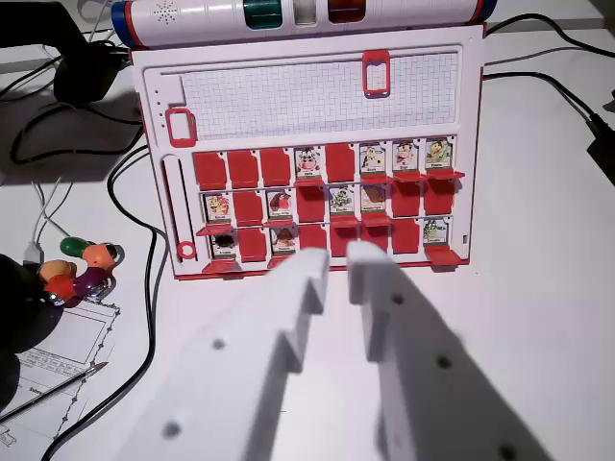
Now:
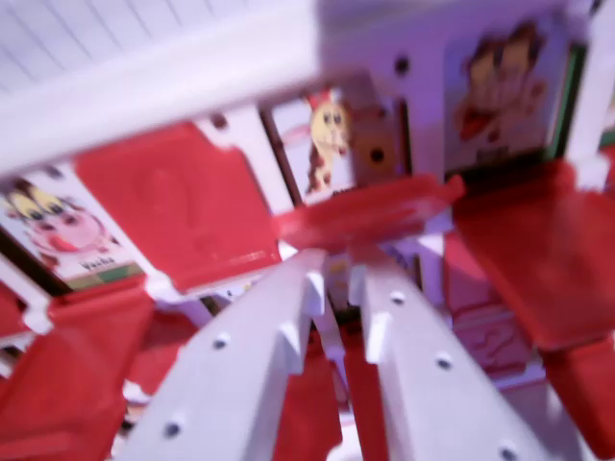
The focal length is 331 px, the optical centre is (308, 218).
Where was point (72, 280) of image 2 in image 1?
[300, 177]
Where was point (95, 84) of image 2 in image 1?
[335, 134]
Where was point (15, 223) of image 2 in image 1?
[299, 157]
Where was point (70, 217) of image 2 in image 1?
[311, 159]
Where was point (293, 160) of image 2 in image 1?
[361, 157]
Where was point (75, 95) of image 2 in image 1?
[331, 135]
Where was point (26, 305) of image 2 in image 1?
[289, 178]
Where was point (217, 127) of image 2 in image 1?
[351, 145]
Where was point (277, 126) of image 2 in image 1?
[360, 149]
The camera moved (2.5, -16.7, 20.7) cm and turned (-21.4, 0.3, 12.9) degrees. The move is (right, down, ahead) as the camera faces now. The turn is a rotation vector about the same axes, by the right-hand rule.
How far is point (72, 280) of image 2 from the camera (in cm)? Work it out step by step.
Same point in image 1: (300, 177)
Lens distortion: small
With the camera's turn undone = (300, 177) rotated by (21.4, -0.3, -12.9) degrees = (272, 43)
Disparity in y = 43 - 280 = -237 px
Pixels from centre = 43 - 218 = -175 px
Depth = (focal length * move down - pixels from centre * move ahead) / disparity = (331 * (-16.7) - (-175) * 20.7) / (-237) = (-5527.7 - (-3622.5)) / (-237) = -1905.2 / (-237) = 8.0 cm
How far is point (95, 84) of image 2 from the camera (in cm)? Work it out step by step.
Same point in image 1: (335, 134)
Lens distortion: small
With the camera's turn undone = (335, 134) rotated by (21.4, -0.3, -12.9) degrees = (299, -23)
Disparity in x = 299 - 95 = 204 px
Pixels from centre = 299 - 308 = -9 px
Depth = (focal length * move right - pixels from centre * move ahead) / disparity = (331 * 2.5 - (-9) * 20.7) / 204 = (827.5 - (-186.3)) / 204 = 1013.8 / 204 = 5.0 cm
